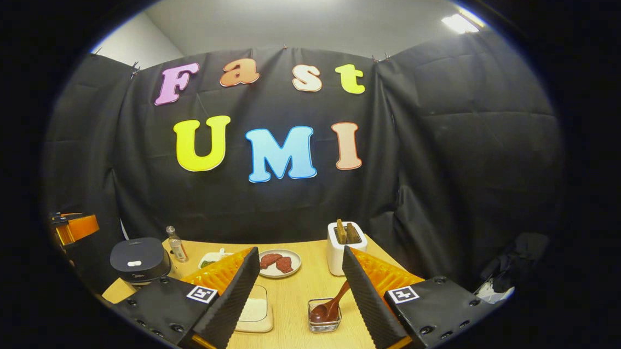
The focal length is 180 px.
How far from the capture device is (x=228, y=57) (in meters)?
0.781

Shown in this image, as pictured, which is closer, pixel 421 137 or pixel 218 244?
pixel 218 244

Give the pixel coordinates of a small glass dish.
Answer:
(325, 319)

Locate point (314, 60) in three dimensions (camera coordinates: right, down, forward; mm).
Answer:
(37, -867, 957)

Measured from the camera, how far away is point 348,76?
1029 mm

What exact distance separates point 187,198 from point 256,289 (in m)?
0.635

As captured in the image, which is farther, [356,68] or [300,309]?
[356,68]

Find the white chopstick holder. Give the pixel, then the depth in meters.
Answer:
[335,257], 0.544 meters

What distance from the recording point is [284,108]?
2.977ft

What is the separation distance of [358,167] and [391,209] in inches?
15.53

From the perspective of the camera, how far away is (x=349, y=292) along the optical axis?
1.489ft

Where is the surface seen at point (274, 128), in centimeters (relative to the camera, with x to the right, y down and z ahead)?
(-18.9, -28.0, 89.7)

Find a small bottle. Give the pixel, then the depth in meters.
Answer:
(173,245), 0.525 meters

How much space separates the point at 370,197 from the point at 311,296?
78.3 cm

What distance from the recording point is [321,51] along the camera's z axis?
38.34 inches

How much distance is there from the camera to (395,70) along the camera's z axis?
3.217 feet

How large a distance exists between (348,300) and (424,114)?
110.1 cm

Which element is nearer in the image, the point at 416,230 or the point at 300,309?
the point at 300,309

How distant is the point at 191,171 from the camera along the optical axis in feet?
2.536

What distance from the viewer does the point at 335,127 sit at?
3.248 ft
